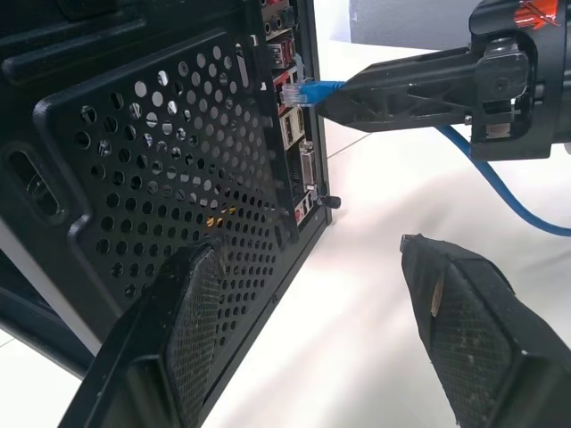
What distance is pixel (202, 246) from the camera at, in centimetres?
Somewhere near 10.1 cm.

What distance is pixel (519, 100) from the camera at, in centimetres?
Somewhere near 12.6 cm.

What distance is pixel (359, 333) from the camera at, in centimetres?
Somewhere near 20.9 cm.

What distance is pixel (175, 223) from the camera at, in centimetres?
Somewhere near 14.2 cm.

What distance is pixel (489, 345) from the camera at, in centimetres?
Somewhere near 6.2 cm.

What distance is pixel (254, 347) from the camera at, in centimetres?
Somewhere near 21.5 cm.

